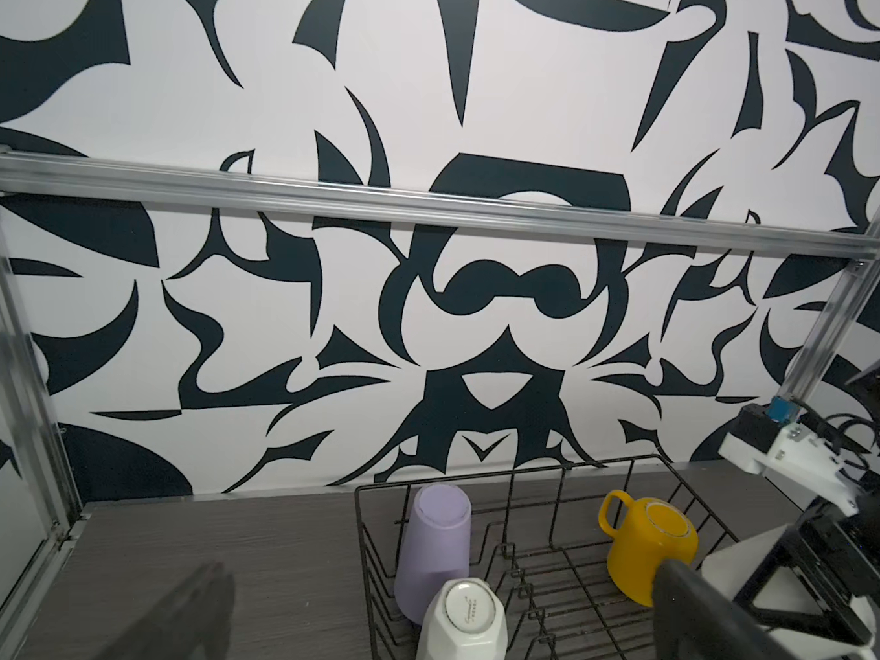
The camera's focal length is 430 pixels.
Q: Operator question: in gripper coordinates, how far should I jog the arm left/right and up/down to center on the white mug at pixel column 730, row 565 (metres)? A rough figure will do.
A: Right by 0.24m, then down by 0.22m
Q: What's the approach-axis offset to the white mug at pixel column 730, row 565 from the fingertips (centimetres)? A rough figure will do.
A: 17cm
